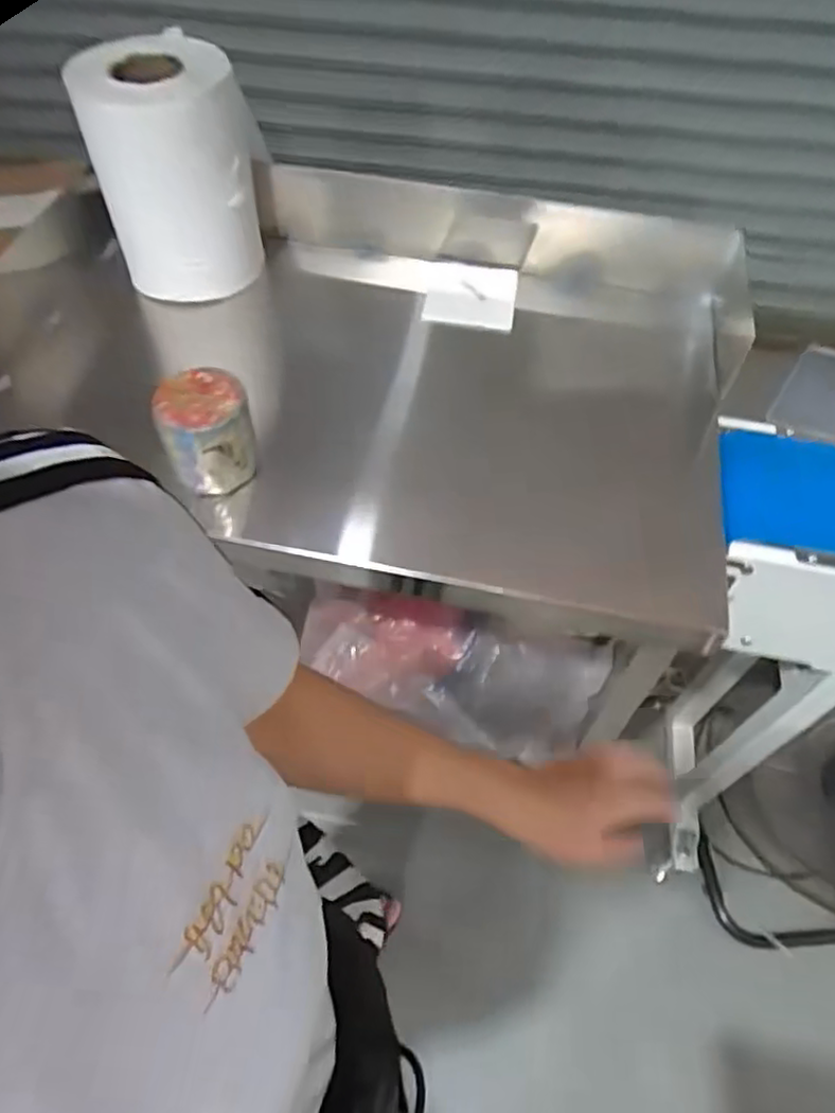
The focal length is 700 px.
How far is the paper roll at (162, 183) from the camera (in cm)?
79.6
